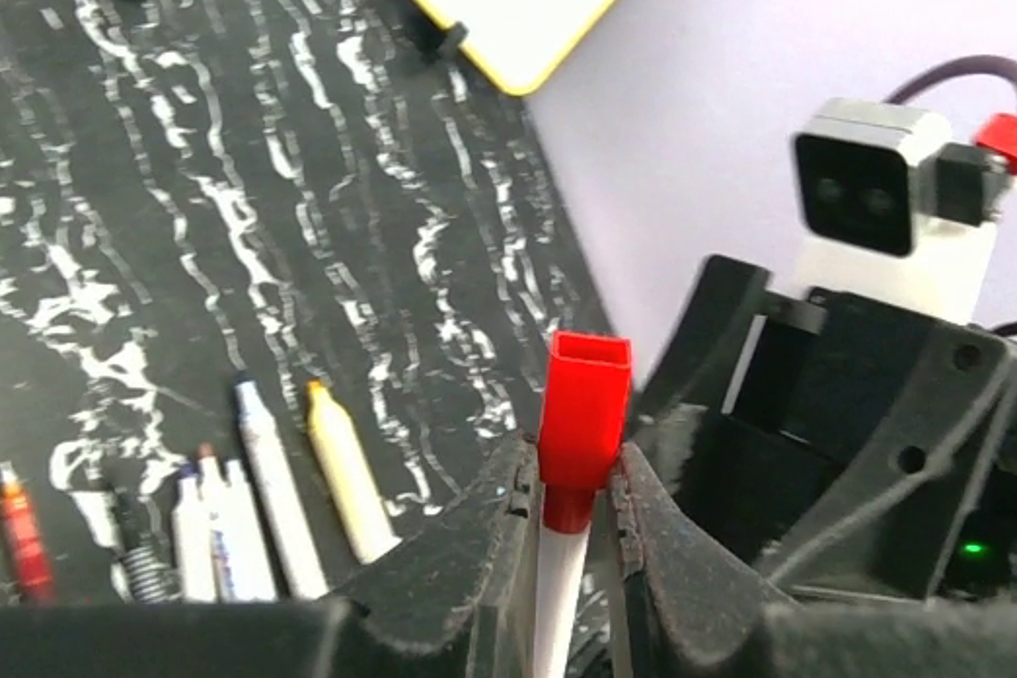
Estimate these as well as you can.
closest to lens, the red cap near (591, 367) or the red-capped pen near (18, 521) - the red cap
the red cap near (591, 367) → the red-capped pen near (18, 521) length - 29 cm
the red cap near (591, 367) maximum length - 3 cm
